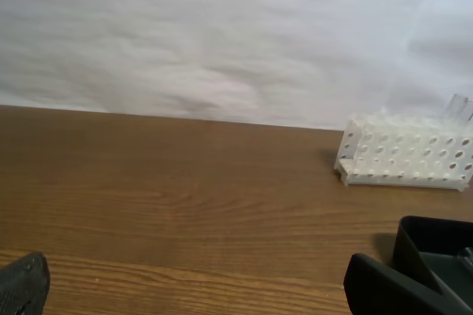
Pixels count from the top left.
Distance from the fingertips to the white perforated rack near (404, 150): 44 centimetres.
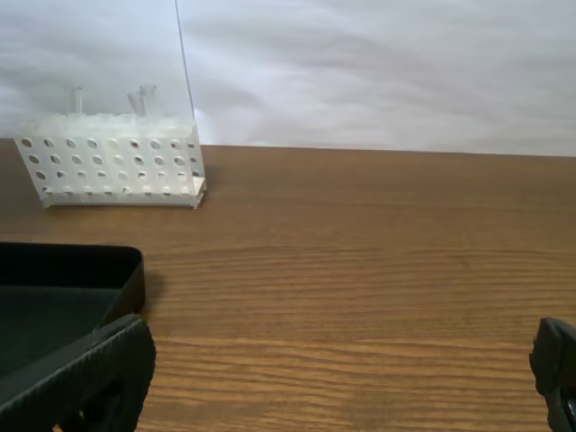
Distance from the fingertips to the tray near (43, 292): 35 centimetres.
